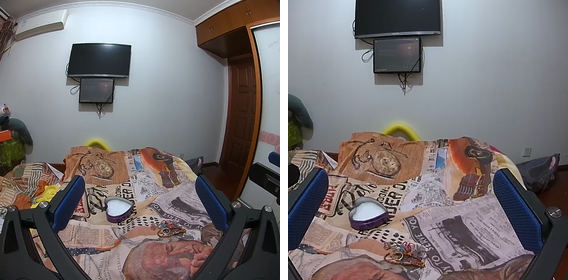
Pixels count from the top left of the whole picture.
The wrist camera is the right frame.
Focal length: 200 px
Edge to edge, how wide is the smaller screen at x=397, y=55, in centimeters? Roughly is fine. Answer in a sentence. The smaller screen at x=397, y=55 is approximately 38 centimeters in width.
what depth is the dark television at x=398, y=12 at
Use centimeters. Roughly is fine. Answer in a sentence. The estimated depth of the dark television at x=398, y=12 from the camera is 145 centimeters.
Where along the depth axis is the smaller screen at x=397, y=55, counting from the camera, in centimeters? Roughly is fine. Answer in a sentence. Looking through the camera, the smaller screen at x=397, y=55 is about 152 centimeters away.
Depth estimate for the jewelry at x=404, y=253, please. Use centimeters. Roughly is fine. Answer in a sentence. From the viewpoint of this photo, the jewelry at x=404, y=253 is 30 centimeters away.
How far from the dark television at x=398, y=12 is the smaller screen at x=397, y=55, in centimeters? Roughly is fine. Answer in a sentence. The real-world distance between the smaller screen at x=397, y=55 and the dark television at x=398, y=12 is approximately 37 centimeters.
